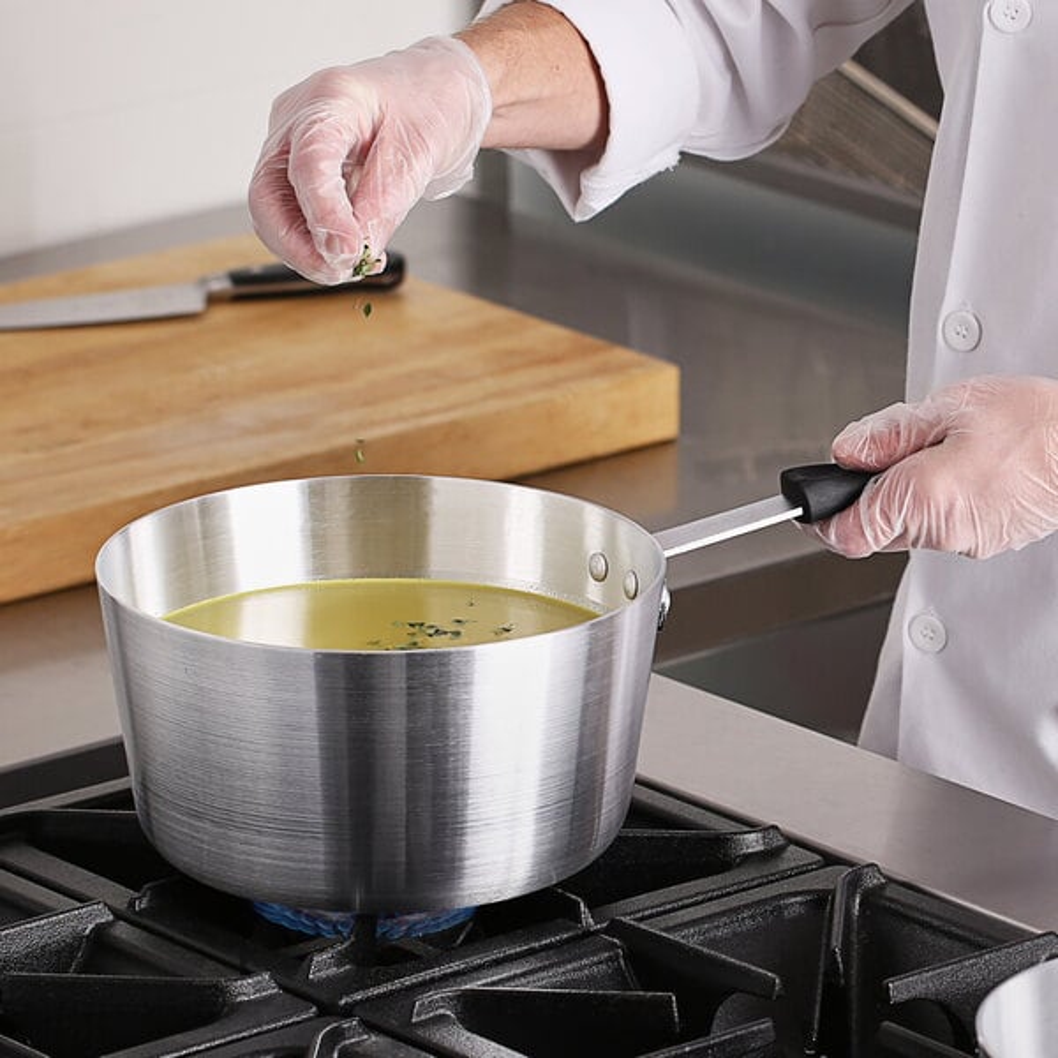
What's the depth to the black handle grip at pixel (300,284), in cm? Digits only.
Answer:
211
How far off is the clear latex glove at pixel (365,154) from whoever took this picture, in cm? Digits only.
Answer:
152
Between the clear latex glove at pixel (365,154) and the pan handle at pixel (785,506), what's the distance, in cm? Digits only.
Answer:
29
